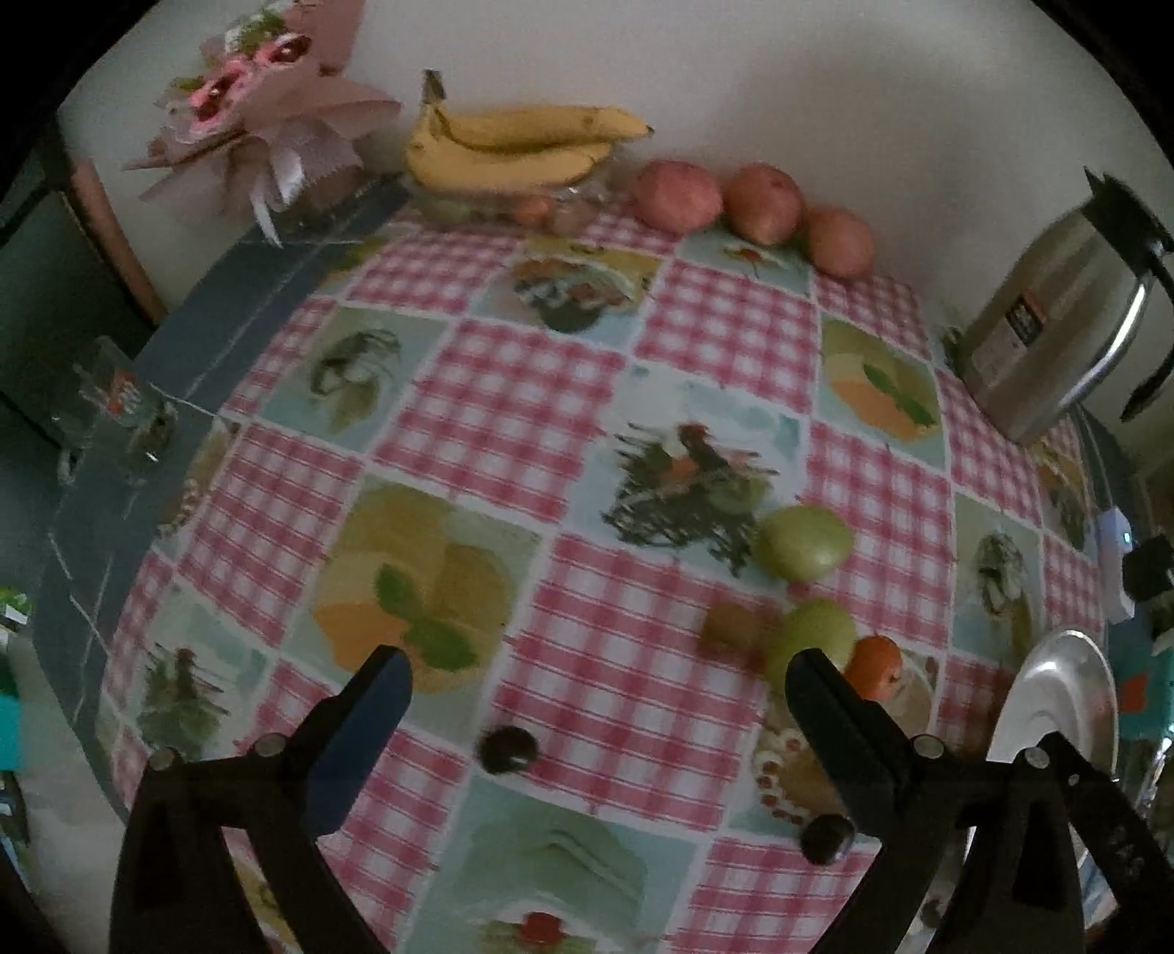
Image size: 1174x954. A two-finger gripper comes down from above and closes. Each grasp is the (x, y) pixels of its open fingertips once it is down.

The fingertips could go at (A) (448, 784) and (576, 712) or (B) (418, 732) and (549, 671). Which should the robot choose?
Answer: A

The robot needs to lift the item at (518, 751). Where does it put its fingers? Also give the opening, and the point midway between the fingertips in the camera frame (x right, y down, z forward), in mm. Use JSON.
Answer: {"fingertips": [[507, 702], [515, 792]], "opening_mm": 43, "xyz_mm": [-38, 106, 185]}

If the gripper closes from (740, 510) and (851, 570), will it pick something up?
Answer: Yes

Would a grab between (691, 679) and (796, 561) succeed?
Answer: No

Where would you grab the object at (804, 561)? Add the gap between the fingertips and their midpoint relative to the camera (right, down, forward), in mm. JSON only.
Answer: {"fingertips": [[790, 503], [801, 607]], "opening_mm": 58, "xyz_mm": [107, 19, 221]}

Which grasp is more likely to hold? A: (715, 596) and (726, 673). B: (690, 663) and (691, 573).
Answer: A

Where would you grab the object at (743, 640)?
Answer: [[726, 589], [727, 679]]

